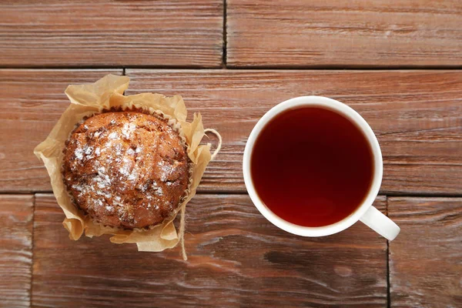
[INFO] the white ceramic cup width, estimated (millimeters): 82
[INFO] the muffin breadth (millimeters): 79
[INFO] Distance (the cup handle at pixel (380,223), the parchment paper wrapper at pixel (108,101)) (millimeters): 188
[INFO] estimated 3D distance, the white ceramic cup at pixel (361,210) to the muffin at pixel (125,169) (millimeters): 145
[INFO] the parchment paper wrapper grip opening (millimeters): 103
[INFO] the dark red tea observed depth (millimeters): 462
